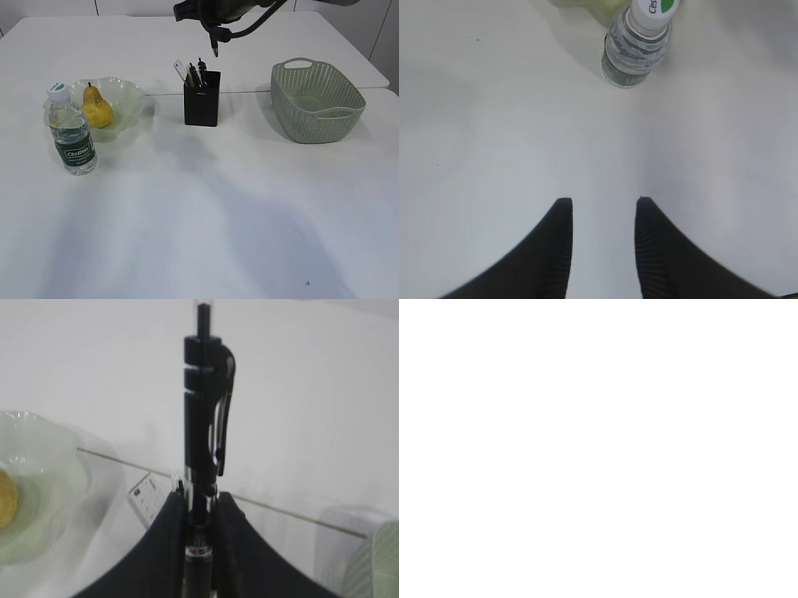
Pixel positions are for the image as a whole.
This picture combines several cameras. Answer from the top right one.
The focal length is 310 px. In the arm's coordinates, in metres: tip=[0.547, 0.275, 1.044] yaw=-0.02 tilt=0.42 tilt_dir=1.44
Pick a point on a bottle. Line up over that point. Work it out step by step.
Bottle: pixel (636, 56)
Where the gripper would land: (591, 177)
Error right in the image ≈ 0.037 m
Error up in the image ≈ 0.118 m
Image right, in the arm's axes = (cos(yaw), sin(yaw)) = (cos(-0.02), sin(-0.02)) = (1.000, -0.020)
Image up, in the arm's axes = (-sin(yaw), cos(yaw)) = (0.020, 1.000)
Move = error right * image right + error up * image up = 0.037 * (1.000, -0.020) + 0.118 * (0.020, 1.000) = (0.039, 0.117) m
Goal = tip + move = (0.547, 0.275) + (0.039, 0.117) = (0.586, 0.392) m
Length of the move = sqrt(0.039^2 + 0.117^2) = 0.123 m
Lined up to begin with (within 0.02 m)? 0.123 >= 0.02, so no
